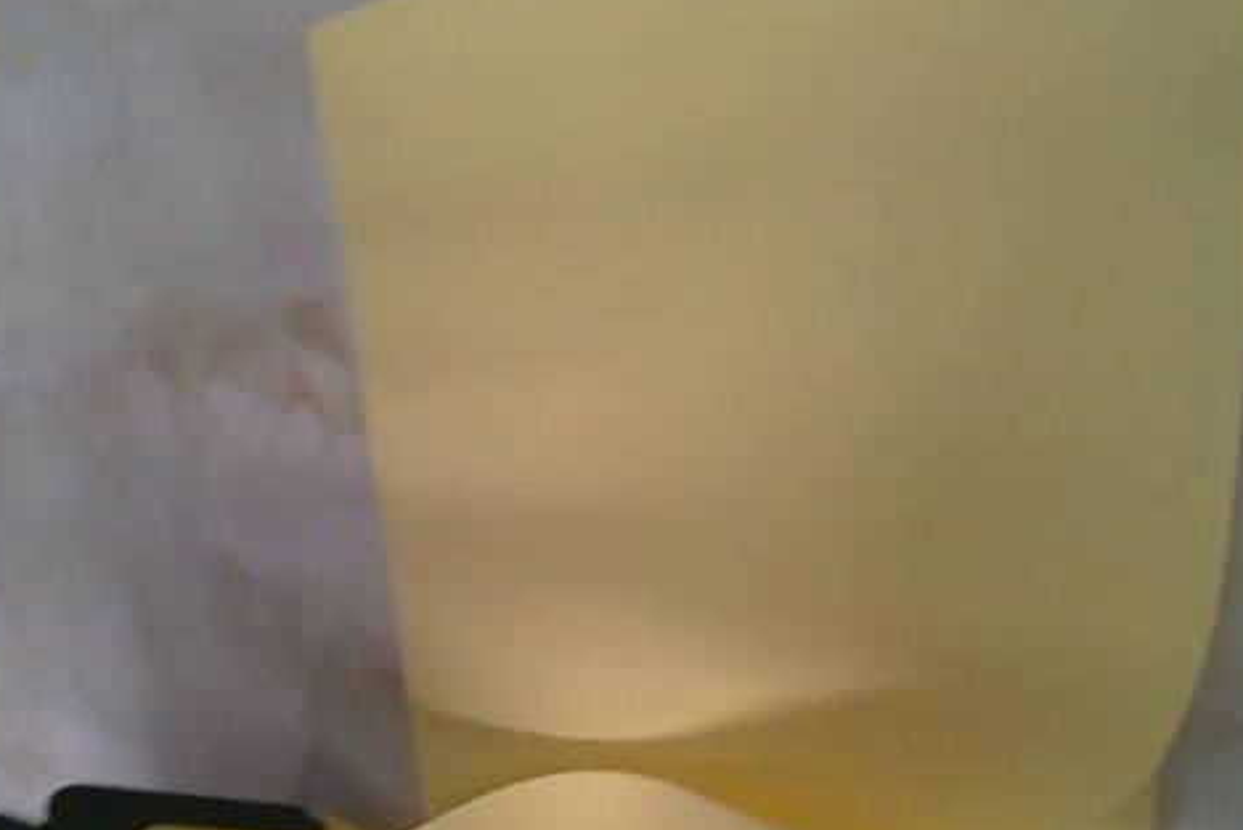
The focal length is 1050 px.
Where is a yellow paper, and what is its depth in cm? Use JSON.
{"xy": [804, 263], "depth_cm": 10.6}
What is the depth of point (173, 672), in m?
0.192
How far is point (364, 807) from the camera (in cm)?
16.8
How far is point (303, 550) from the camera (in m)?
0.163
